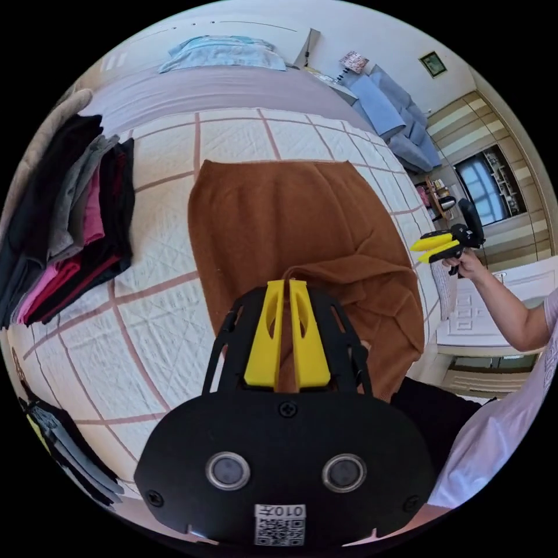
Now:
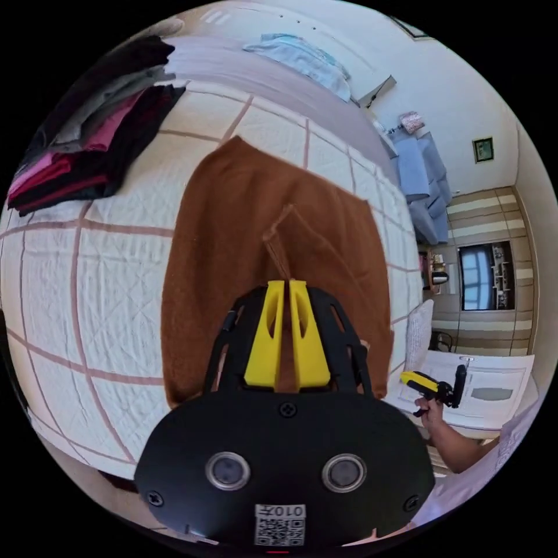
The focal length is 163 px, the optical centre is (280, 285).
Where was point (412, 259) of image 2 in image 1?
[413, 197]
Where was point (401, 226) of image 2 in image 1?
[389, 170]
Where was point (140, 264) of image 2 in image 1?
[183, 310]
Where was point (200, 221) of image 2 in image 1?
[214, 253]
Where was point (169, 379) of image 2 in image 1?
hidden
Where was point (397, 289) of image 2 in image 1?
[408, 232]
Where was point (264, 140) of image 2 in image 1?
[231, 150]
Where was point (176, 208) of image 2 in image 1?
[189, 251]
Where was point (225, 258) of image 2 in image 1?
[249, 274]
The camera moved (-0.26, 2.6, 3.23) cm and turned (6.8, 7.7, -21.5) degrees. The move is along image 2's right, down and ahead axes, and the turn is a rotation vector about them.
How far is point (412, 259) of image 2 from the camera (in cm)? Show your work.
Match in image 1: (413, 197)
Lens distortion: too large to triangulate
Depth ~ 66.2 cm
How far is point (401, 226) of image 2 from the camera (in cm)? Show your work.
Match in image 1: (389, 170)
Lens distortion: too large to triangulate
Depth ~ 61.1 cm
